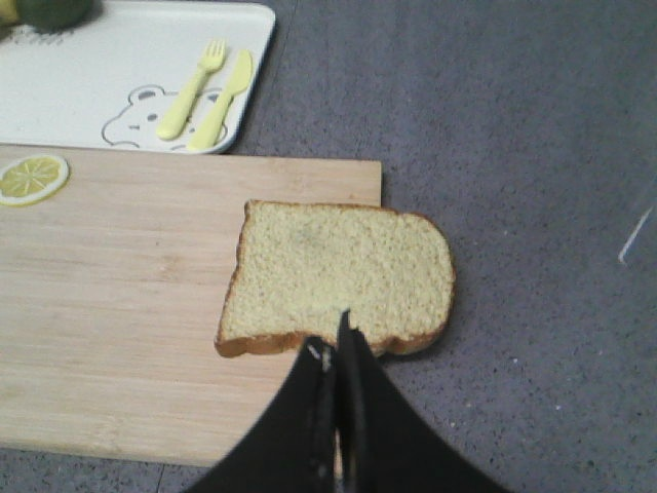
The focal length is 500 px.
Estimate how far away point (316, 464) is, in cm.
6.7
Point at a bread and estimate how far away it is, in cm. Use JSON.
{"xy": [313, 261], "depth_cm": 32.6}
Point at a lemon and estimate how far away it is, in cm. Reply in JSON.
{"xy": [28, 180], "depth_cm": 40.2}
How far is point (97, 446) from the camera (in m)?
0.275
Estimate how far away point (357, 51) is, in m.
0.546
